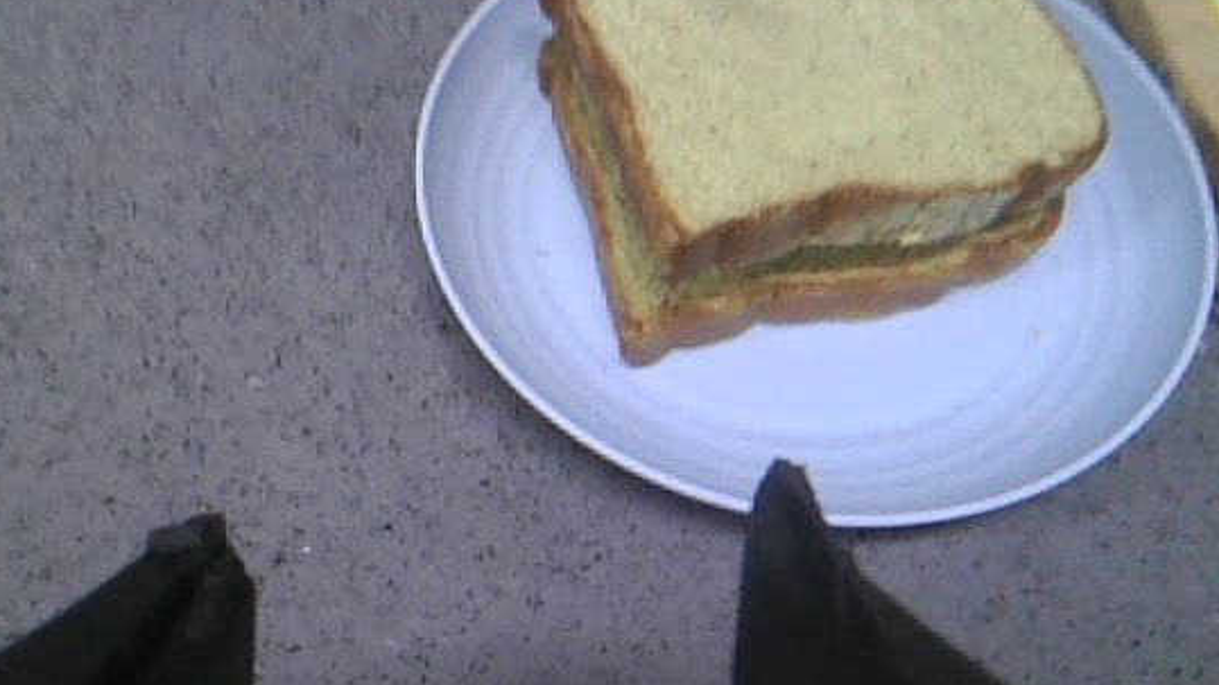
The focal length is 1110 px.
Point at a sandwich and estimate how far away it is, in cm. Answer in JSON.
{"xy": [819, 125], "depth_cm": 28.4}
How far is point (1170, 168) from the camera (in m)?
0.323
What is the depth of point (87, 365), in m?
0.321
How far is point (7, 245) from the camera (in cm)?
34.1
